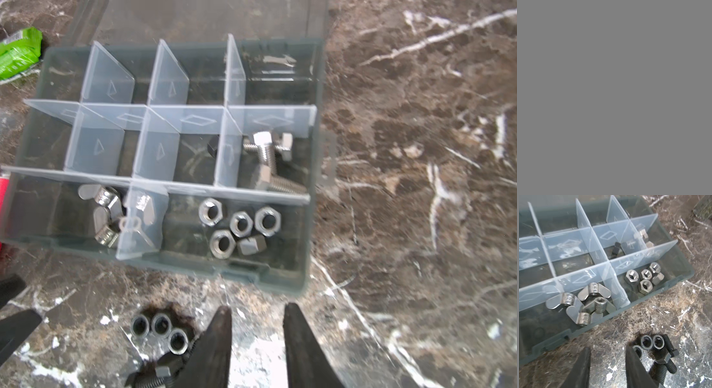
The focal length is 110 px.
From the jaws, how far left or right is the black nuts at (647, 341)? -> I'd say 2.6 inches to the right.
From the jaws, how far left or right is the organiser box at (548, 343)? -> I'd say 2.5 inches to the left.
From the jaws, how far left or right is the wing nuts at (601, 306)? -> I'd say 0.4 inches to the left.
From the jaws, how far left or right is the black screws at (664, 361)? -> I'd say 3.3 inches to the right.
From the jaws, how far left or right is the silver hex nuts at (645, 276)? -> I'd say 3.1 inches to the right.
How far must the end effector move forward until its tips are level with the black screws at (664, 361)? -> Roughly 1.4 inches.
